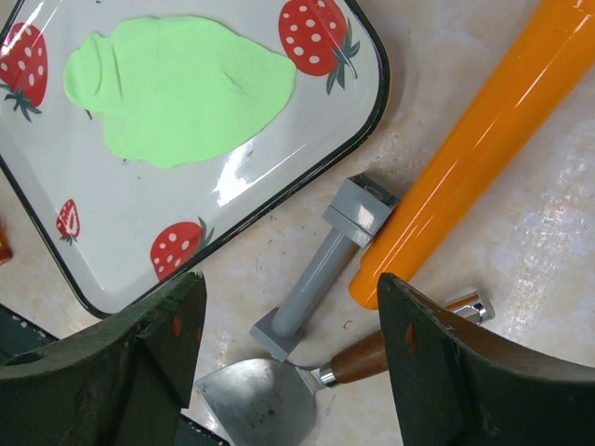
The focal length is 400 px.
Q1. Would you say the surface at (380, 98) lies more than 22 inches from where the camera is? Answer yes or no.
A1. no

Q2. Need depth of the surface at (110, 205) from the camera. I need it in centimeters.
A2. 36.1

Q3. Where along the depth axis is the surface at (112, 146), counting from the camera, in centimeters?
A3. 34.2

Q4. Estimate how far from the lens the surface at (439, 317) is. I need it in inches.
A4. 3.9

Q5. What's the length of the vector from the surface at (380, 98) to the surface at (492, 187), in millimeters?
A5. 81

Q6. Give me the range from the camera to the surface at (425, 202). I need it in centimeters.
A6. 21.2

